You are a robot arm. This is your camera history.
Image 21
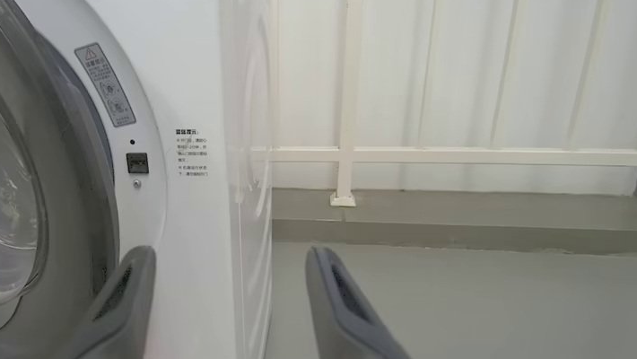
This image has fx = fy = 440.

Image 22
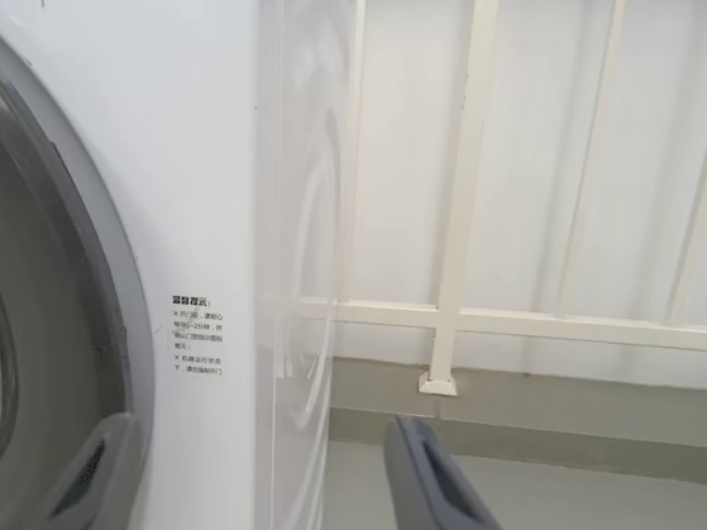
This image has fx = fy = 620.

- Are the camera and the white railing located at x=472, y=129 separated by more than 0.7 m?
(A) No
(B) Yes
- (B)
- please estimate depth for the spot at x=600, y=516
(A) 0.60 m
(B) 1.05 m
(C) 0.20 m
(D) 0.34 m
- (B)
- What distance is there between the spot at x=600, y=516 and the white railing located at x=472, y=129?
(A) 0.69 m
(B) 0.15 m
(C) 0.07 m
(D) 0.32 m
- (A)
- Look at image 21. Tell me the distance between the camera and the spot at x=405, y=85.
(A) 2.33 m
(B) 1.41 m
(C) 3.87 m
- (B)
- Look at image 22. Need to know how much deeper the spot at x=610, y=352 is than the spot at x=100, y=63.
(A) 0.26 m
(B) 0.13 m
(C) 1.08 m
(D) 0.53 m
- (C)
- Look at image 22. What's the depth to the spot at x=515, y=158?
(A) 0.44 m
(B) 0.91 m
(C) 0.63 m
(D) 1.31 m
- (D)
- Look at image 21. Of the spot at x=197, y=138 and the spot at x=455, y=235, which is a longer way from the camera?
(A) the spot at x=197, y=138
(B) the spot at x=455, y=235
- (B)
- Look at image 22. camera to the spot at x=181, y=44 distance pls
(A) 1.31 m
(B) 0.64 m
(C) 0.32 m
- (C)
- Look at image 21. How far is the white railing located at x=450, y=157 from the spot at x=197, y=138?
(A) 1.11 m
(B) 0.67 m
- (A)
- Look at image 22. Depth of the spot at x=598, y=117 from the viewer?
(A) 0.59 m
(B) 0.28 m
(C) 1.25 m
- (C)
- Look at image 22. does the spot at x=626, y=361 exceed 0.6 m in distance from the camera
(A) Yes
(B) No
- (A)
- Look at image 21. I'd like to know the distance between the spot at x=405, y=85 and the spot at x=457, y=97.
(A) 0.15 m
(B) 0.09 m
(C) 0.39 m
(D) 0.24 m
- (A)
